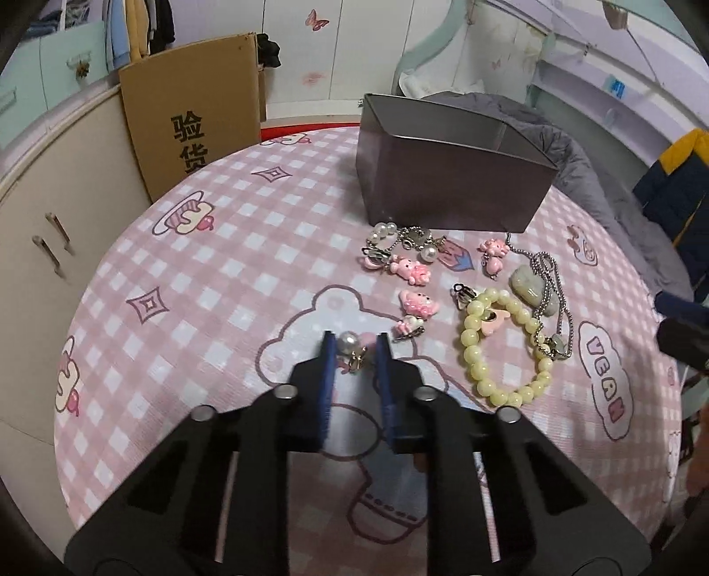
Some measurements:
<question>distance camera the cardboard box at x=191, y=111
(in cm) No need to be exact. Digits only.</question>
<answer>60</answer>
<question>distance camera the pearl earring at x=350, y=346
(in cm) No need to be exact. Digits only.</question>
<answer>12</answer>
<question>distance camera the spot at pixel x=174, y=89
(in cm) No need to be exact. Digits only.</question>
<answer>52</answer>
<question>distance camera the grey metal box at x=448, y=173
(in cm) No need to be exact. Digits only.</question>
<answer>15</answer>
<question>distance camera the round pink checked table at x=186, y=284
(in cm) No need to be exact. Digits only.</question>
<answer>14</answer>
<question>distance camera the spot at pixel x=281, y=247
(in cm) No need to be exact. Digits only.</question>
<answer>16</answer>
